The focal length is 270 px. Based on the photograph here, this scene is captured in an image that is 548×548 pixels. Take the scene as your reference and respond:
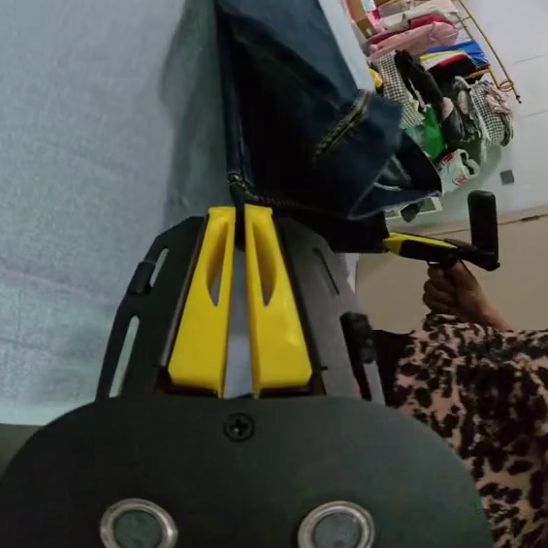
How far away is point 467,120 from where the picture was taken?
73.31 inches

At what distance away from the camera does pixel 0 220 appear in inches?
5.18

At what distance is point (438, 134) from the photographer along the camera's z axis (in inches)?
78.65

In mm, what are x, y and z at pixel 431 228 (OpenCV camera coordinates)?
(1685, -410, 2653)

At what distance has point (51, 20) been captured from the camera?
122mm

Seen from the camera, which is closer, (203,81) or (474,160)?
(203,81)

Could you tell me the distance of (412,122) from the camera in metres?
1.927

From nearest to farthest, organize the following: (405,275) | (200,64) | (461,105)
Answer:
(200,64) → (461,105) → (405,275)

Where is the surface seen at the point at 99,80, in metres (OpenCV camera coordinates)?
(-0.163, -0.175, 0.176)

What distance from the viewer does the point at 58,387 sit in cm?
16.9

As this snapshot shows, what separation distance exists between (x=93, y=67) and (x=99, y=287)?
209 mm

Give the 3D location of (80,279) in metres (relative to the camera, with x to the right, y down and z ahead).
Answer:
(-0.153, 0.011, 0.185)

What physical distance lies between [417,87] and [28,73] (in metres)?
2.430

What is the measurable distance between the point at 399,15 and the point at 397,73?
1.279 meters

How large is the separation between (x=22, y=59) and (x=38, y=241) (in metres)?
0.165

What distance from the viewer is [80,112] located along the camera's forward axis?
0.169m

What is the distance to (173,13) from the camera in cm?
22.5

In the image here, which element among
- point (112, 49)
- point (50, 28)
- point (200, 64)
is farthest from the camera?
point (200, 64)

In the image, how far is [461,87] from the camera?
182.5 cm

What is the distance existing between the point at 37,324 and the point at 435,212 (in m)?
3.199

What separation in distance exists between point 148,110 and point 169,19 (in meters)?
0.148

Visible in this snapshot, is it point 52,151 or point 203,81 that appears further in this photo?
point 203,81

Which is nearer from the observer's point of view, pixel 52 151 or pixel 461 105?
pixel 52 151
